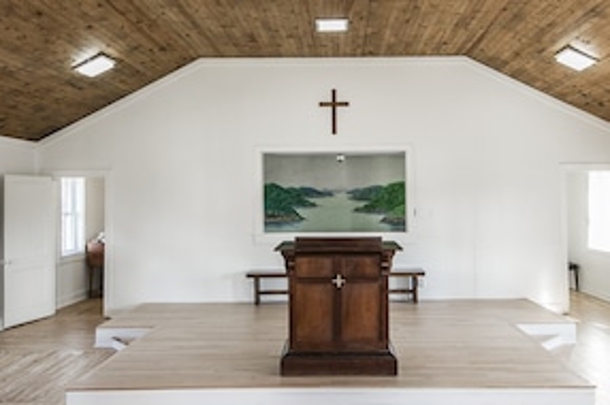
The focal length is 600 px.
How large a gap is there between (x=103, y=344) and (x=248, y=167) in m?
2.51

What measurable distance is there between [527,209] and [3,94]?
5732 mm

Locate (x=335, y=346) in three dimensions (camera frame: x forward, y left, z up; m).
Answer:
(4.46, -0.24, -1.05)

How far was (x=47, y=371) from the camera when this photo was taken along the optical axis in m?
5.32

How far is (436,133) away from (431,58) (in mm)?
897

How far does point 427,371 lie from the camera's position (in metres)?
4.43

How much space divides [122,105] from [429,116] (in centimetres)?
369

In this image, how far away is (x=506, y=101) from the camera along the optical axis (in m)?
7.05

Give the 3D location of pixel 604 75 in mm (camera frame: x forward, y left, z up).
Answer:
(5651, -2923, 1241)

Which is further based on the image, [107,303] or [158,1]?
[107,303]

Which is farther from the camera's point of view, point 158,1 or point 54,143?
point 54,143

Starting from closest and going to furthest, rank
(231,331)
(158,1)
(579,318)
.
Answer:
(158,1) → (231,331) → (579,318)

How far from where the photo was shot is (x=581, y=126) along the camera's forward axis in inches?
278

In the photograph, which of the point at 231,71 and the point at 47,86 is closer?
the point at 47,86

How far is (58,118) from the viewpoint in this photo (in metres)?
7.05

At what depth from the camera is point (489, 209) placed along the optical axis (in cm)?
707

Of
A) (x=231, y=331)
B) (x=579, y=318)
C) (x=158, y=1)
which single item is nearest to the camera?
(x=158, y=1)

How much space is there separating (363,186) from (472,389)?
3427 mm

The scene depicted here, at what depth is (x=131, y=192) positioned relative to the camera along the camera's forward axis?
733 centimetres

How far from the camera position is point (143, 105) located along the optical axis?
731 cm

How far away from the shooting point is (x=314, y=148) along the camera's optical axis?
7183 mm

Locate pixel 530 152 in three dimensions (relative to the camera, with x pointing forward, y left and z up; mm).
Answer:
(7056, -2714, 612)

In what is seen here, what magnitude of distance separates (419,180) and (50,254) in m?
4.60
